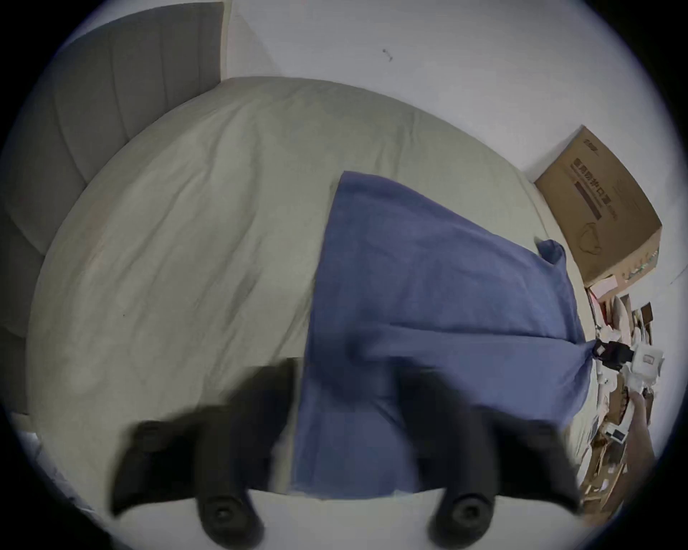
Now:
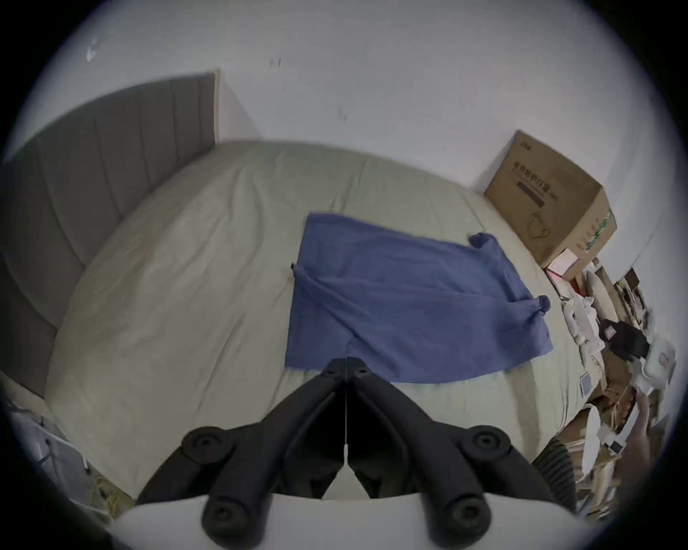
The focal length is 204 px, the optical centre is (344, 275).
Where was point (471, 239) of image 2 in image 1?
[539, 246]
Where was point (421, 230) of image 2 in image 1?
[497, 226]
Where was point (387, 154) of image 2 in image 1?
[438, 112]
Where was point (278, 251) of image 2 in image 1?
[279, 248]
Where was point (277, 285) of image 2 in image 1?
[272, 331]
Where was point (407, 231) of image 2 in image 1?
[483, 226]
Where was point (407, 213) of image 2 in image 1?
[478, 196]
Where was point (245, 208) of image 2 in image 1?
[234, 159]
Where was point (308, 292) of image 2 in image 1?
[335, 350]
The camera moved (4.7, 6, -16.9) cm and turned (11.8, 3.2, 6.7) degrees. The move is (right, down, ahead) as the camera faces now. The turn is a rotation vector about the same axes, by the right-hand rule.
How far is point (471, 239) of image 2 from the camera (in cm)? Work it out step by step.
Same point in image 1: (539, 246)
Lens distortion: too large to triangulate
Depth by eye ≈ 52.4 cm
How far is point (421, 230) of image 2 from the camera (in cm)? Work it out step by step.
Same point in image 1: (497, 226)
Lens distortion: too large to triangulate
Depth by eye ≈ 48.3 cm
